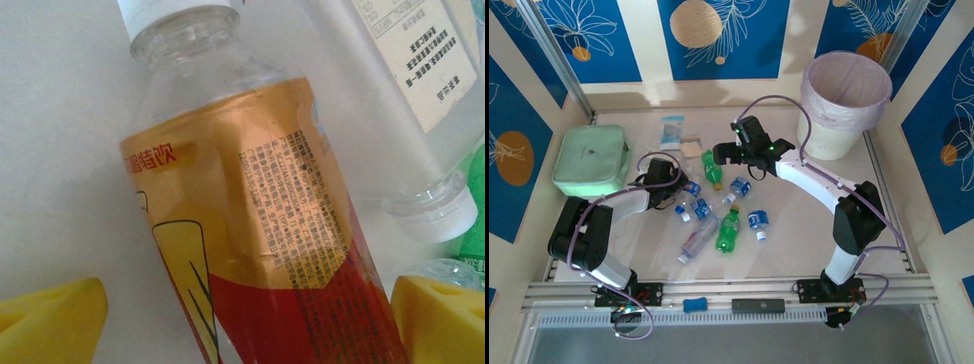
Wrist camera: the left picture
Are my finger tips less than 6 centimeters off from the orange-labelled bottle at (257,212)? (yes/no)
yes
